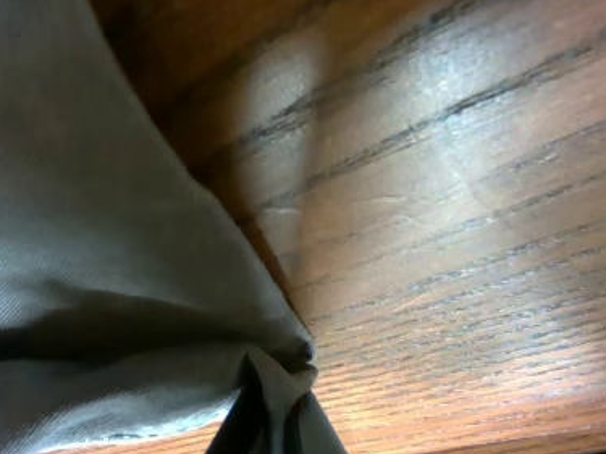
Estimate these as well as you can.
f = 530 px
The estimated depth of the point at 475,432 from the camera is 13 cm.
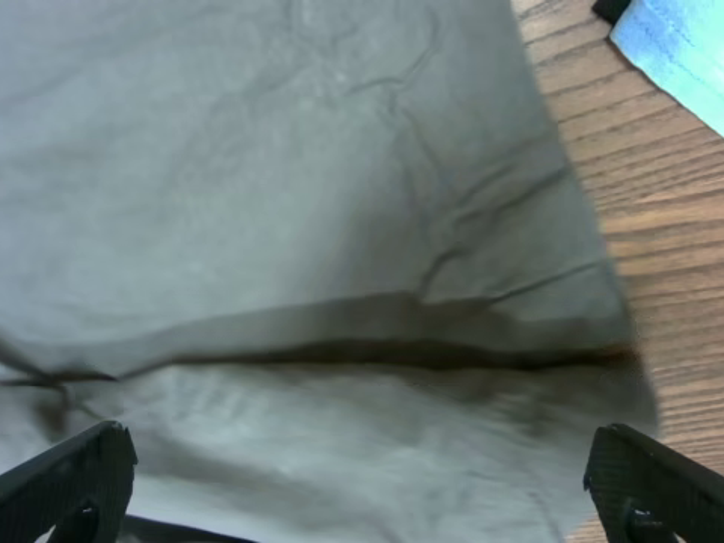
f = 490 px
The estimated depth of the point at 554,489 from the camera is 21 cm.
